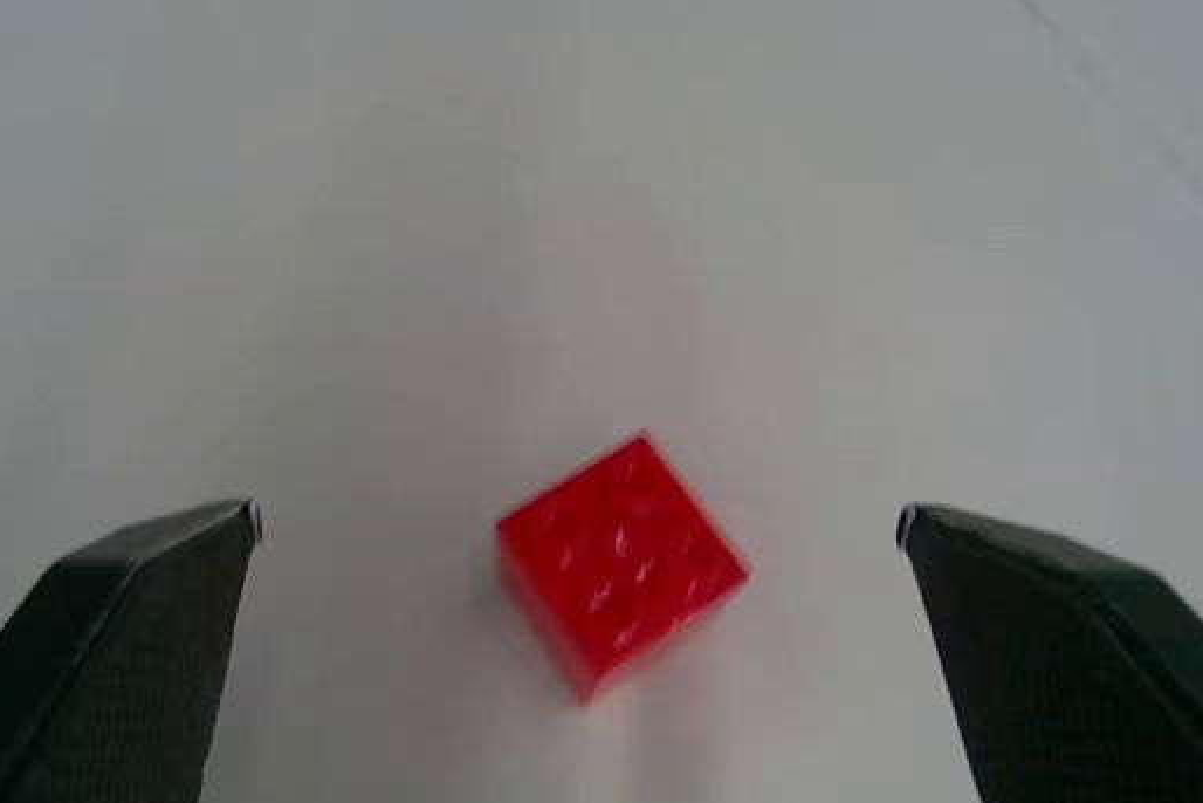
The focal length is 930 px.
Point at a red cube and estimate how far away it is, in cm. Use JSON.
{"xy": [614, 560], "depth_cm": 15.0}
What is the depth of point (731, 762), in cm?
16.5
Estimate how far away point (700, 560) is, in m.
0.150
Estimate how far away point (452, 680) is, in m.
0.171
